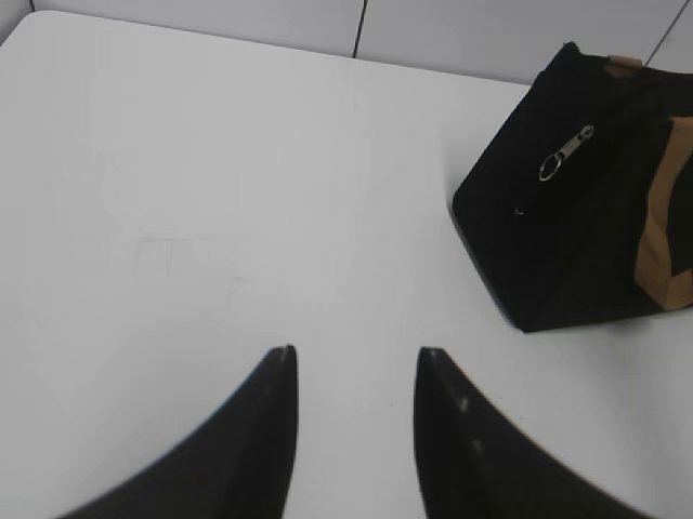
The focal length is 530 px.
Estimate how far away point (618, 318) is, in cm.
43.1
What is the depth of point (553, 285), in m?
0.392
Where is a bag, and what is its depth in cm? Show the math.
Pixel: (574, 208)
Edges: (572, 43), (572, 324)
Size in pixels = 324 - 43 = 281 px
Actual size ~ 20.7 cm
Depth = focal length * actual size / size in pixels = 530 * 20.7 / 281 = 39.0 cm
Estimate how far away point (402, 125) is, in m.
0.626
